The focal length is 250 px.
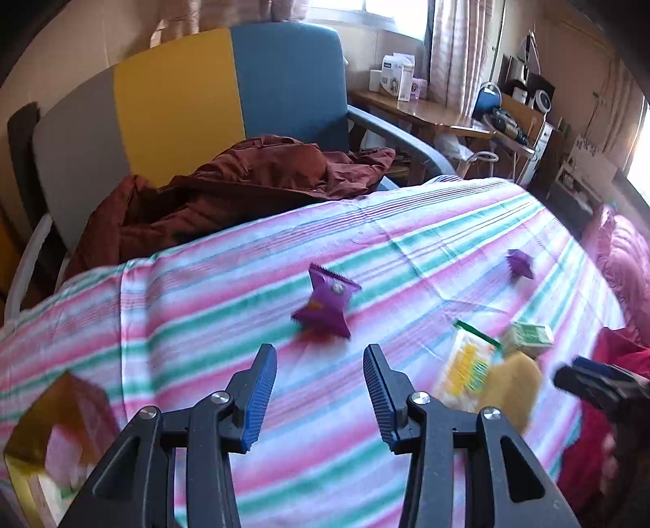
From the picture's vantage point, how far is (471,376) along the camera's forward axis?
18.7 centimetres

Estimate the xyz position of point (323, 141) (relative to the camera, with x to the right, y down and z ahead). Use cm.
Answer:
(1.3, -49.3, 76.6)

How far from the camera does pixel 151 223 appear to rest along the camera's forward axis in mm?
351

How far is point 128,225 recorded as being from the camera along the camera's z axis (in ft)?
1.13

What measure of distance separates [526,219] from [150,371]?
0.69 m

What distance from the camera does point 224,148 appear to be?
647 mm

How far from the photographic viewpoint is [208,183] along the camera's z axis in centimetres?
35.8

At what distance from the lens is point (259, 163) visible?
386mm

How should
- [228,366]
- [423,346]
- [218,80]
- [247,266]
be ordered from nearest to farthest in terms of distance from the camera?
1. [228,366]
2. [423,346]
3. [247,266]
4. [218,80]

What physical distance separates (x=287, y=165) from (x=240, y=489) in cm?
44.6

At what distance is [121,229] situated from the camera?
335 mm

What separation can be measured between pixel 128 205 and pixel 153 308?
255mm

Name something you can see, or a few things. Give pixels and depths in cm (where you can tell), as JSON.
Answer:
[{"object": "purple packet", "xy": [327, 303], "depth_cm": 22.2}, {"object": "open cardboard box", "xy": [50, 423]}, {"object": "sponge", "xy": [512, 386], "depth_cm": 15.0}, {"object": "cluttered wooden desk", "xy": [439, 110], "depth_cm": 85.4}, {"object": "dark red jacket", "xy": [228, 183], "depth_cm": 35.9}]

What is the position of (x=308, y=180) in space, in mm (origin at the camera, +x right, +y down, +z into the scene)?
(-18, -182, 415)

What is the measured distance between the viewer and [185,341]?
21.6 cm

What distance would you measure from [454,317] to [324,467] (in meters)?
0.20

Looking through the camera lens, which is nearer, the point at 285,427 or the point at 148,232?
the point at 285,427

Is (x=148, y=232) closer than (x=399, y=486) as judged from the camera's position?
No
